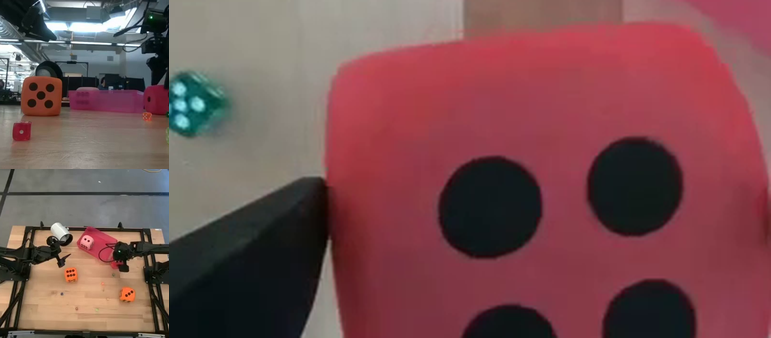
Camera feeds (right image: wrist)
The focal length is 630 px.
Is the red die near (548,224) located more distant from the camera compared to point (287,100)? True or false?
False.
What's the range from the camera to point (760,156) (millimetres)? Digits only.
106
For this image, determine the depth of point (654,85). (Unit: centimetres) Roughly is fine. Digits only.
10
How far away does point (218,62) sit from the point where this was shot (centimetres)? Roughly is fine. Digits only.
17
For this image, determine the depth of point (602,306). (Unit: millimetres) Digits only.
103
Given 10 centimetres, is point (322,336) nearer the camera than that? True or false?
False.
